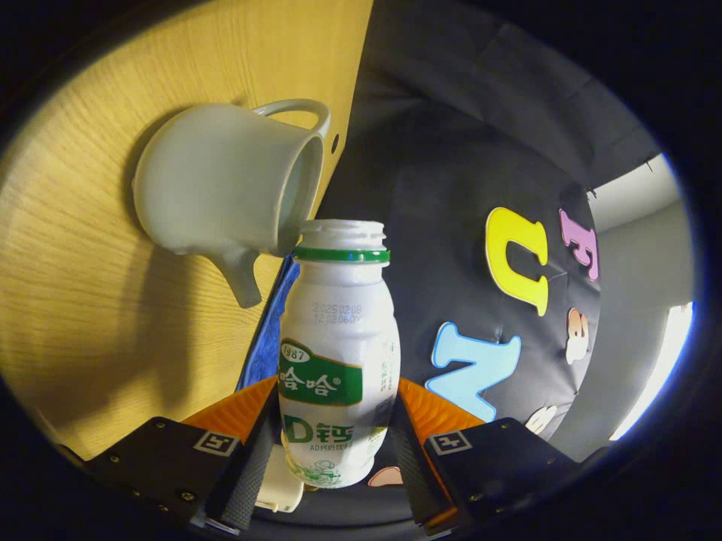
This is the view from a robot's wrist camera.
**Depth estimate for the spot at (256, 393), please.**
10cm

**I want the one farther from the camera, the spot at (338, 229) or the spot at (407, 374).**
The spot at (407, 374)

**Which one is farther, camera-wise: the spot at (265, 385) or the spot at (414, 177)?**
The spot at (414, 177)

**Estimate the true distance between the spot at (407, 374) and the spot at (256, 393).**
42cm

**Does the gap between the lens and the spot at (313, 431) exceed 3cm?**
Yes

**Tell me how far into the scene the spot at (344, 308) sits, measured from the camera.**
9cm

